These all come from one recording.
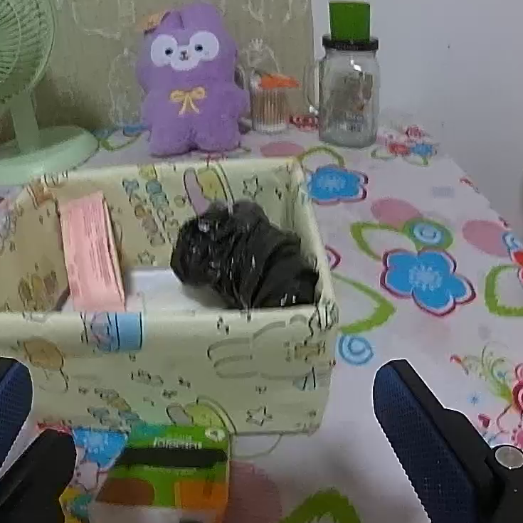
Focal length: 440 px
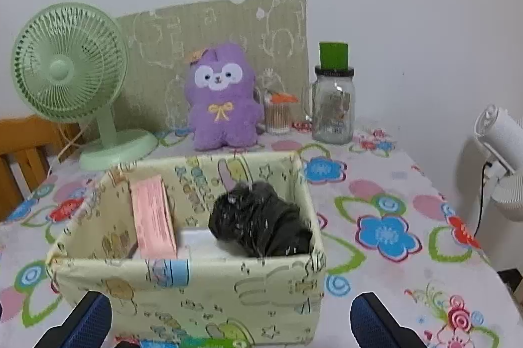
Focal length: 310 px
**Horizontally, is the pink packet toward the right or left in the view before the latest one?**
Left

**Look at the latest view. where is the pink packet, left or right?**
Left

